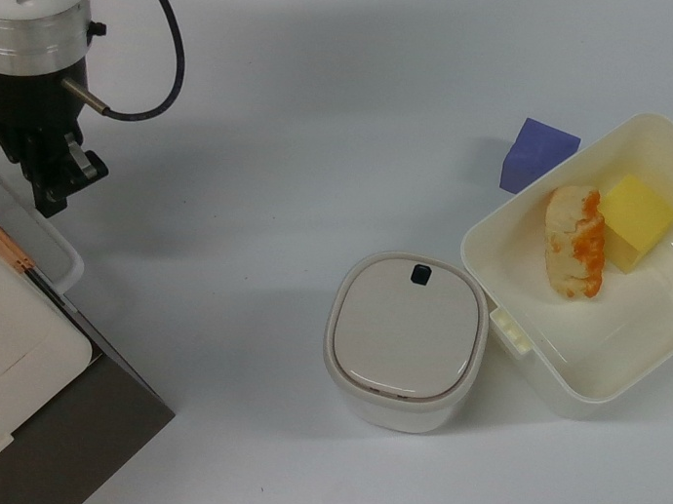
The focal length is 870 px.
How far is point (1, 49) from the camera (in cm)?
56.3
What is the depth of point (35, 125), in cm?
62.3
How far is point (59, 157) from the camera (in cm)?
65.6
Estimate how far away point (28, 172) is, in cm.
70.0
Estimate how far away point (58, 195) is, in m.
0.688
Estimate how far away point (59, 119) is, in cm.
63.0
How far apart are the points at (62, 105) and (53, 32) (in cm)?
7.3
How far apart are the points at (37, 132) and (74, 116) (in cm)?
3.7
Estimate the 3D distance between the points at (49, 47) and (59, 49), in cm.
0.7
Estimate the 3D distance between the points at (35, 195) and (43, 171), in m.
0.051
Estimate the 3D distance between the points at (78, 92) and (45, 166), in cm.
8.9
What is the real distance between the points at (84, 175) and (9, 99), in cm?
7.9
